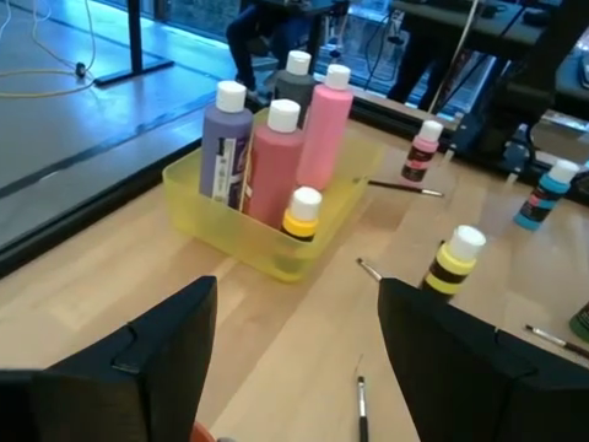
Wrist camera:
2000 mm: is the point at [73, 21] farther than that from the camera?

yep

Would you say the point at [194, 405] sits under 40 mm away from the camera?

nope

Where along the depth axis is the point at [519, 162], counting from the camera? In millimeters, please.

716 mm

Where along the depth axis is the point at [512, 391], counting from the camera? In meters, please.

0.060 m

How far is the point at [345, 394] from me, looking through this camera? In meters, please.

0.333 m

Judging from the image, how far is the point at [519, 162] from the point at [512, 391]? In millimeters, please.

755 mm

